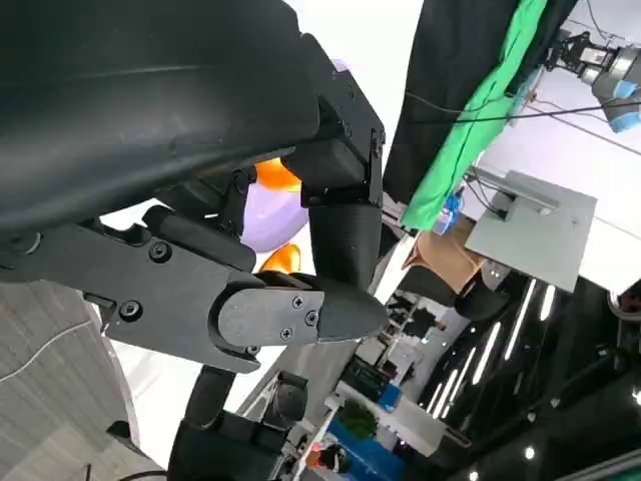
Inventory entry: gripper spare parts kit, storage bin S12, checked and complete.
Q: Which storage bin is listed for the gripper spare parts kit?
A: The gripper spare parts kit is listed in storage bin S12.
Q: depth of the plate at 266,217
Use a full sentence.
A: The distance between the lens and the plate at 266,217 is 42.7 cm.
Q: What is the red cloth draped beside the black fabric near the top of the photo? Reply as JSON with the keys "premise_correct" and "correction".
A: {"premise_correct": false, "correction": "The cloth beside the black fabric is bright green, not red."}
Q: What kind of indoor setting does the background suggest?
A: A robotics lab or workshop
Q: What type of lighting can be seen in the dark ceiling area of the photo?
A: Bright white strip lights and a few small spotlights shine from the dark ceiling.
